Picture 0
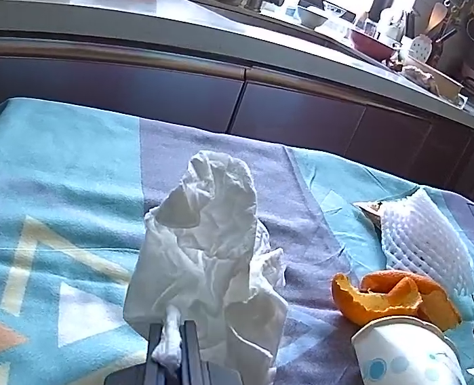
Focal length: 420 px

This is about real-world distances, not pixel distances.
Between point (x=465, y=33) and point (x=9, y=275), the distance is two thousand two hundred seventy-six millimetres.
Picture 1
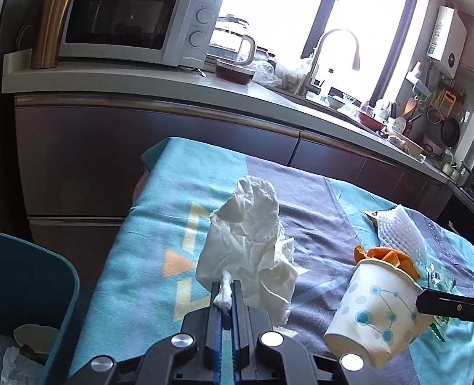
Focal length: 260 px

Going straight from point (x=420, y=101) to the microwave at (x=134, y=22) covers one thousand eight hundred ninety-two millimetres.
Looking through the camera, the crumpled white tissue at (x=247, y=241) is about one hundred thirty-six millimetres away.
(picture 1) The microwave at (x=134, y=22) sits five hundred thirty-one millimetres from the camera.
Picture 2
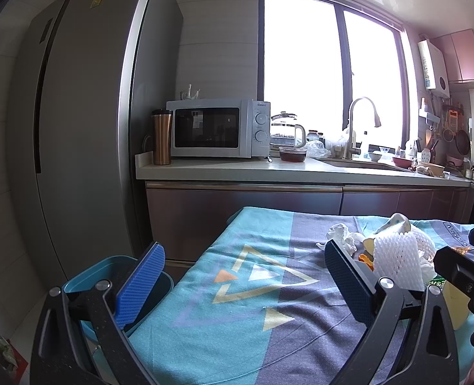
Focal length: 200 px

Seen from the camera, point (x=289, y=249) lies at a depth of three hundred thirty-five millimetres.
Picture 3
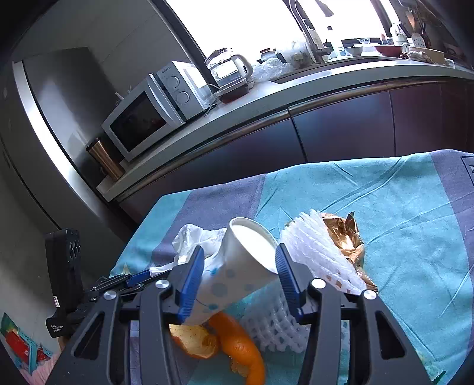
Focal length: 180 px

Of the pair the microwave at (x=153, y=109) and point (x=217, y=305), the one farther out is the microwave at (x=153, y=109).
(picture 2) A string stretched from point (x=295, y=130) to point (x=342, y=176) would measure four hundred fifty-nine millimetres.
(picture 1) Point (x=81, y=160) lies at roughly five hundred seven millimetres from the camera.
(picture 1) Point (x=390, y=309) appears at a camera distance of one hundred fifty-three millimetres.
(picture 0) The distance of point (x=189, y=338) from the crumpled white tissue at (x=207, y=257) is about thirty-three millimetres.
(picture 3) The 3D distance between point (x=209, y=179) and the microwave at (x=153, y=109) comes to three hundred sixty millimetres.
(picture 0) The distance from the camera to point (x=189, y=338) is one hundred eight millimetres.
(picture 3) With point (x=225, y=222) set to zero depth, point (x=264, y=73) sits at four hundred twenty-four millimetres.
